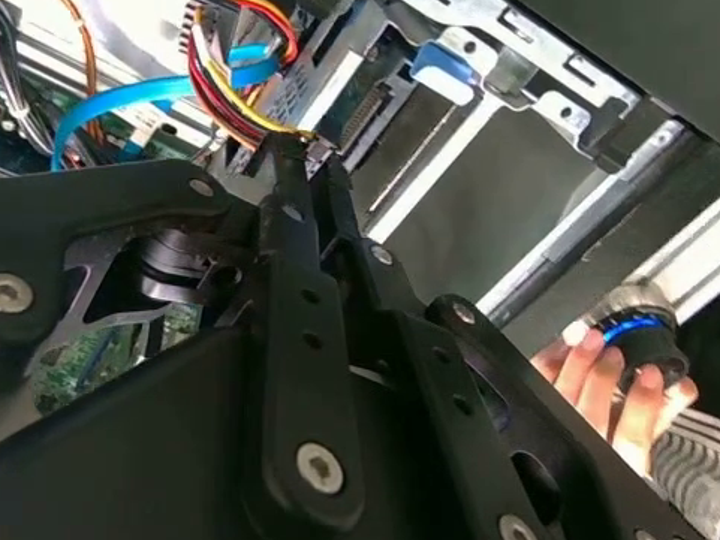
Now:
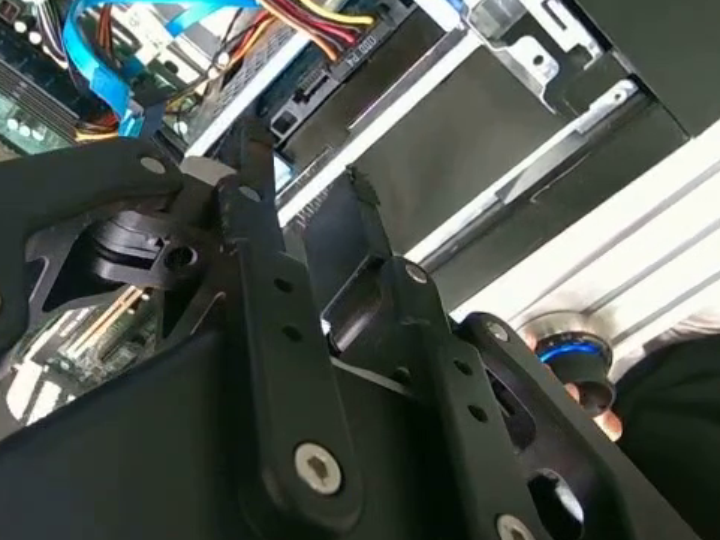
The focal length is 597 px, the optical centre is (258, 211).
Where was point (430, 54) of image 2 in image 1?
[445, 123]
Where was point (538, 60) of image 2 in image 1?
[566, 112]
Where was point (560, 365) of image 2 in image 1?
[627, 344]
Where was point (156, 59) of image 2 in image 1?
[153, 132]
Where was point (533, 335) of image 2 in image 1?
[594, 317]
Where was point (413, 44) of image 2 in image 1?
[425, 118]
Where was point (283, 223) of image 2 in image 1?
hidden
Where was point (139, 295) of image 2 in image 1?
hidden
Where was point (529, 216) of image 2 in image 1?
[582, 273]
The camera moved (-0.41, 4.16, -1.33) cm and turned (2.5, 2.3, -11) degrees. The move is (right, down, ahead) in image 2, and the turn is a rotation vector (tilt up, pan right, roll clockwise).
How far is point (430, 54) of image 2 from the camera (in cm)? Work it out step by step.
In image 1: (445, 123)
Lens distortion: small
Corrected for the turn = (445, 123) rotated by (-2.5, -2.3, 11) degrees = (429, 185)
Shift in y = 185 - 54 = 131 px
Pixels from centre = 185 - 211 = -26 px
Depth = (focal length * move down - pixels from centre * move ahead) / shift = (597 * 4.16 - (-26) * (-1.33)) / 131 = (2483.52 - 34.58) / 131 = 2448.94 / 131 = 18.7 cm
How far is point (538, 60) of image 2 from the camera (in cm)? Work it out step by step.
In image 1: (566, 112)
Lens distortion: small
Corrected for the turn = (566, 112) rotated by (-2.5, -2.3, 11) degrees = (546, 197)
Shift in y = 197 - 60 = 137 px
Pixels from centre = 197 - 211 = -14 px
Depth = (focal length * move down - pixels from centre * move ahead) / shift = (597 * 4.16 - (-14) * (-1.33)) / 137 = (2483.52 - 18.62) / 137 = 2464.9 / 137 = 18.0 cm
